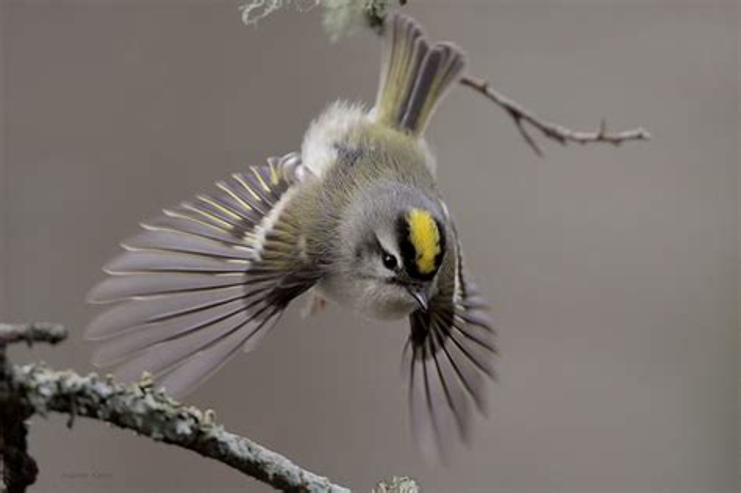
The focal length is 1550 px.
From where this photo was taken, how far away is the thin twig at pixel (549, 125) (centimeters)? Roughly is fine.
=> 36
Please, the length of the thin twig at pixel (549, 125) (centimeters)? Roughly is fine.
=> 5
